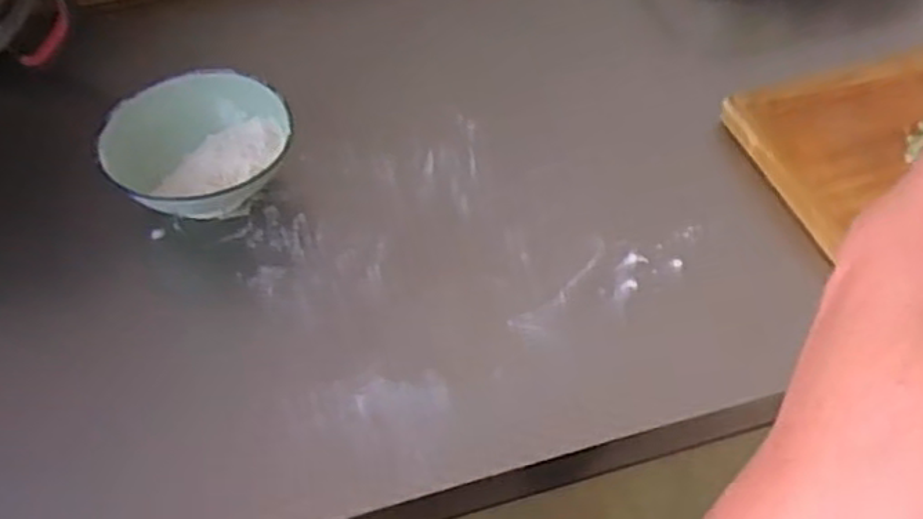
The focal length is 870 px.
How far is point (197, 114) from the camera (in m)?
0.71
